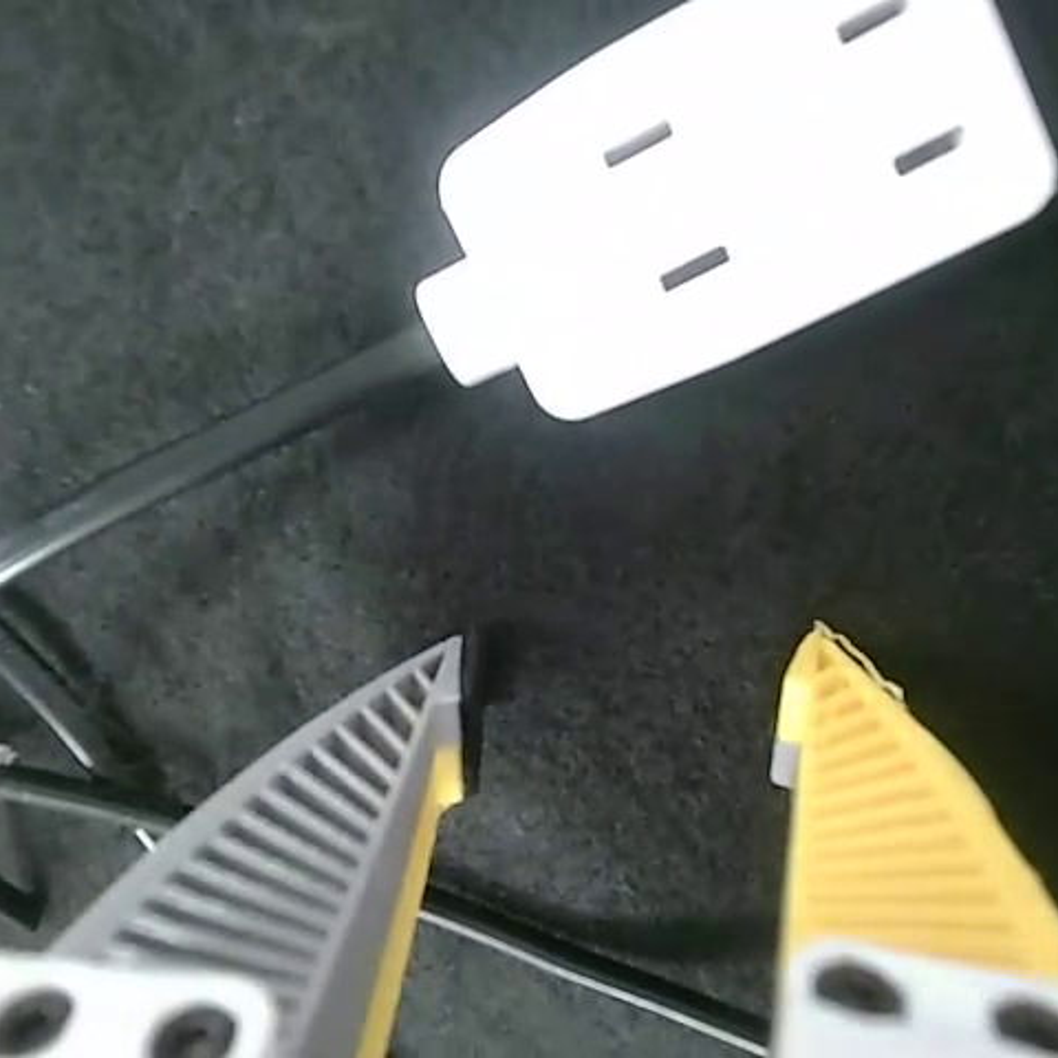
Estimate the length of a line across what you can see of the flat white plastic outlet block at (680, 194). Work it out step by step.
True span ≈ 5.7 cm
Edges: (421, 316), (1007, 41)
Span in pixels = √((1007 − 421)² + (316 − 41)²) = 647 px
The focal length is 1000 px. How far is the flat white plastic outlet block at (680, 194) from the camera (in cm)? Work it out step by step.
Depth = focal length × true span / span in pixels = 1000 × 5.7 / 647 = 8.8 cm
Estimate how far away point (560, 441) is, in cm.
11.9
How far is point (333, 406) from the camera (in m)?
0.111
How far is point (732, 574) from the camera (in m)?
0.120
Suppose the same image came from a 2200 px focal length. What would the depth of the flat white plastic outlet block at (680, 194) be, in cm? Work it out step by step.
Depth = focal length × true span / span in pixels = 2200 × 5.7 / 647 = 19.4 cm
